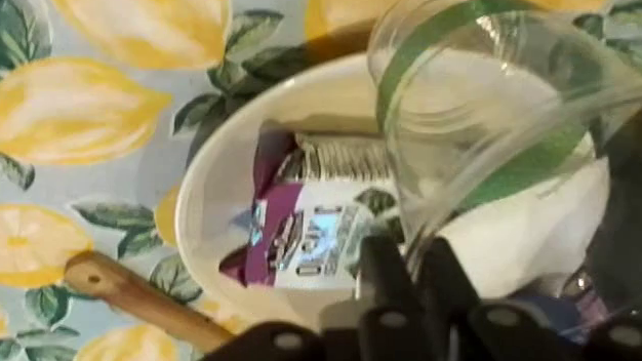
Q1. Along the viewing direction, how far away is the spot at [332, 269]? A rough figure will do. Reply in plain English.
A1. Roughly 39 cm.

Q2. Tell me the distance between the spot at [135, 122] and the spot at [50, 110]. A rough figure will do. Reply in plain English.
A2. Just about 4 cm.

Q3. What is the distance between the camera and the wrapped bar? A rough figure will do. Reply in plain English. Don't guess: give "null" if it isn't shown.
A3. Estimated at 37 cm.

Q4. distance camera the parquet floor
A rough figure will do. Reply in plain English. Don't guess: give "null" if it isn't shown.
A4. null

